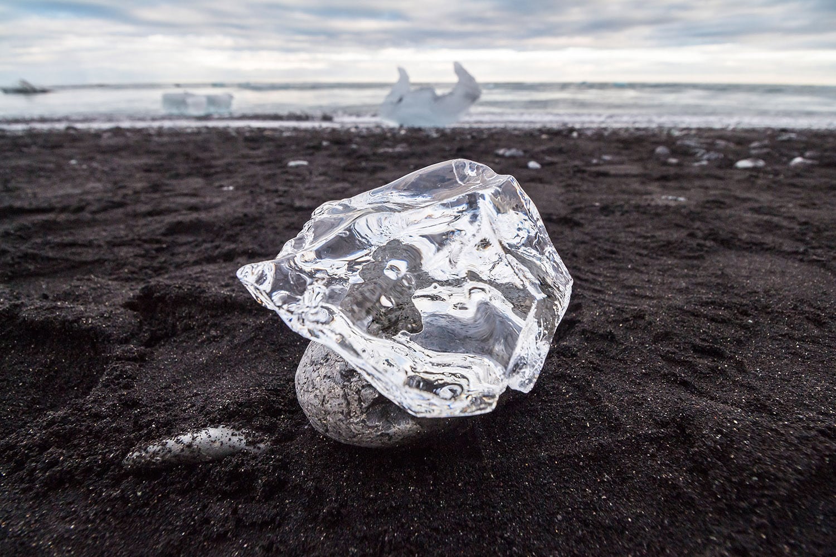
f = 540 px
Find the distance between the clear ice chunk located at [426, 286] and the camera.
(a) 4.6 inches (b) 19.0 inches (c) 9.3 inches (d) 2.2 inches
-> (b) 19.0 inches
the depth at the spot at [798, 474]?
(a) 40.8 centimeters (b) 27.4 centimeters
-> (a) 40.8 centimeters
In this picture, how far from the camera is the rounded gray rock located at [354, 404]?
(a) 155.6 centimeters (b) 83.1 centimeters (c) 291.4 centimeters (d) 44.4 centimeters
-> (d) 44.4 centimeters
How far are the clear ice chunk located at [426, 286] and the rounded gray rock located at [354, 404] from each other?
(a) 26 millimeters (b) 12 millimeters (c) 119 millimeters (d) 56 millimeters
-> (c) 119 millimeters
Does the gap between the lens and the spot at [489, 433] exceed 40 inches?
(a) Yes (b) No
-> (b) No
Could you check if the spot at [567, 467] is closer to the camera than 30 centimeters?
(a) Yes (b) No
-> (b) No
